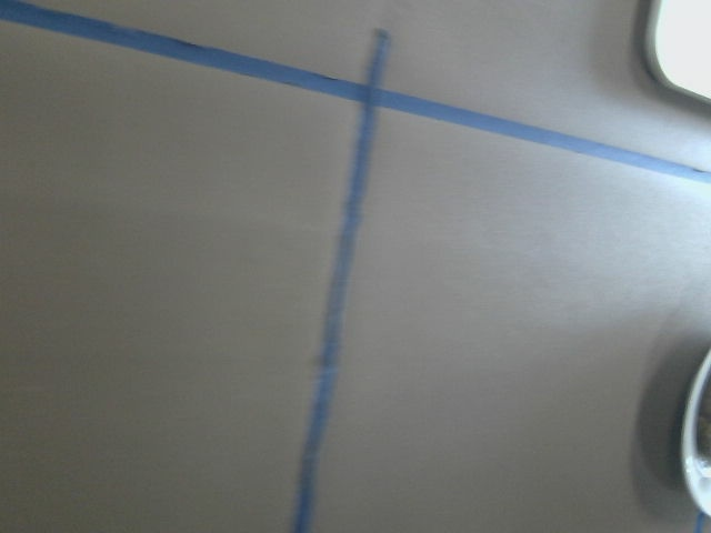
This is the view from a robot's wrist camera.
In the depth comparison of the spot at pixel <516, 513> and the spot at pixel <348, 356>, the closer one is the spot at pixel <348, 356>.
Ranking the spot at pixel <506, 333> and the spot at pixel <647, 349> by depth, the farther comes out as the spot at pixel <647, 349>.
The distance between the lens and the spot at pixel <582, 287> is 396 mm.
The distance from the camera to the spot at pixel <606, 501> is 435 mm.
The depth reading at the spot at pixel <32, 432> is 259 mm.
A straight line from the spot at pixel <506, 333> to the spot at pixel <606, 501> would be 192 mm long.
